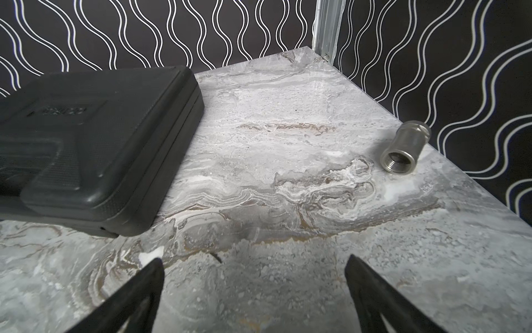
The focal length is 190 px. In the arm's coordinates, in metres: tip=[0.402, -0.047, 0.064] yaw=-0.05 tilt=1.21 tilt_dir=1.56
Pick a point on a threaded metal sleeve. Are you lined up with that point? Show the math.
Threaded metal sleeve: pixel (402, 147)
Going straight down, the gripper lands at: (265, 293)
Error right in the image ~ 0.126 m
Error up in the image ~ 0.094 m
Image right, in the arm's axes = (cos(yaw), sin(yaw)) = (cos(-0.05), sin(-0.05)) = (0.999, -0.050)
Image up, in the arm's axes = (-sin(yaw), cos(yaw)) = (0.050, 0.999)
Move = error right * image right + error up * image up = 0.126 * (0.999, -0.050) + 0.094 * (0.050, 0.999) = (0.131, 0.088) m
Goal = tip + move = (0.402, -0.047) + (0.131, 0.088) = (0.533, 0.041) m
Distance to move = sqrt(0.131**2 + 0.088**2) = 0.158 m
Lined up (within 0.02 m)? 0.158 >= 0.02, so no
